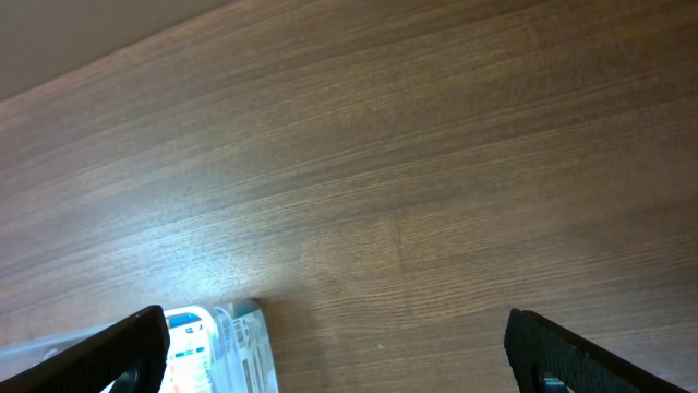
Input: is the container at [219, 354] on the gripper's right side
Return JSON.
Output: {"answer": false}
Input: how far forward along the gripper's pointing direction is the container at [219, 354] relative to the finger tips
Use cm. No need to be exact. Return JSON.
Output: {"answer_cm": 12}
